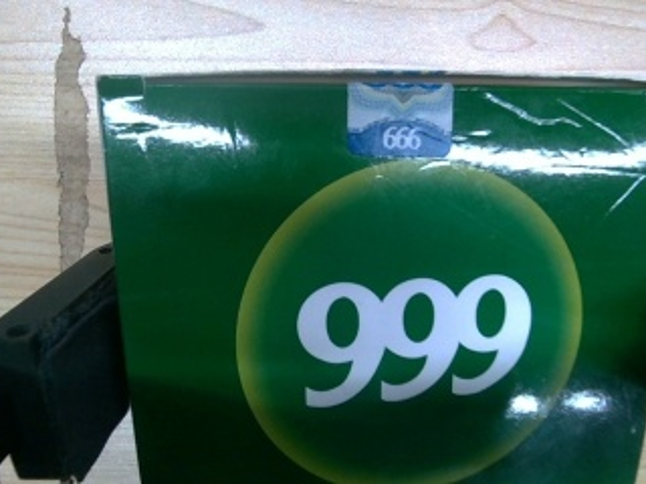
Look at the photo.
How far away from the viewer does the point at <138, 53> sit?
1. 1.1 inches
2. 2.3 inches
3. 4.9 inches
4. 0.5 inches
3. 4.9 inches
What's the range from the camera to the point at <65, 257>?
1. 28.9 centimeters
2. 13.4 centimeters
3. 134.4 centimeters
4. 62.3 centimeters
2. 13.4 centimeters
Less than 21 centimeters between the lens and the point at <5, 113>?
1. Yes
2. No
1. Yes
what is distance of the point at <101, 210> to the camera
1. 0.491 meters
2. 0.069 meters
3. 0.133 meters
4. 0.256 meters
3. 0.133 meters
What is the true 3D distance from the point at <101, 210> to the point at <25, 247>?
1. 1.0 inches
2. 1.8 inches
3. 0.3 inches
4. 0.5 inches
1. 1.0 inches
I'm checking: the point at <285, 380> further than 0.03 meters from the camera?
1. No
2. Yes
2. Yes
